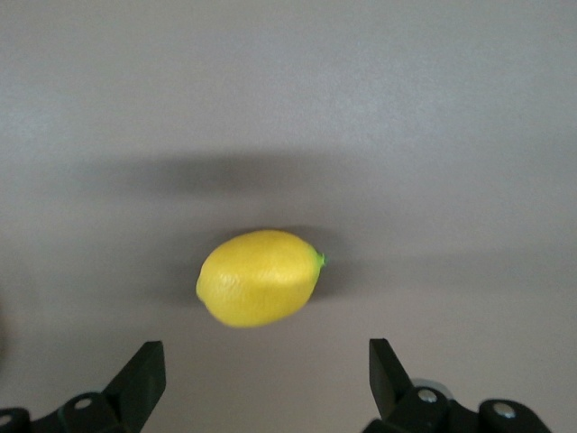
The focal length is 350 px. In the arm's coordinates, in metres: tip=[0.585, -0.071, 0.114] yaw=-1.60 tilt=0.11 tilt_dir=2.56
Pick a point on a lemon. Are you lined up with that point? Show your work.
Lemon: pixel (259, 277)
Going straight down, the gripper lands at: (278, 290)
Error right in the image ≈ -0.011 m
Error up in the image ≈ 0.010 m
Image right, in the arm's axes = (cos(yaw), sin(yaw)) = (cos(-1.60), sin(-1.60)) = (-0.029, -1.000)
Image up, in the arm's axes = (-sin(yaw), cos(yaw)) = (1.000, -0.029)
Move = error right · image right + error up · image up = -0.011 · (-0.029, -1.000) + 0.010 · (1.000, -0.029) = (0.010, 0.011) m
Goal = tip + move = (0.585, -0.071) + (0.010, 0.011) = (0.595, -0.060) m
Length of the move = √(0.010² + 0.011²) = 0.015 m
Lined up (within 0.02 m)? 0.015 < 0.02, so yes
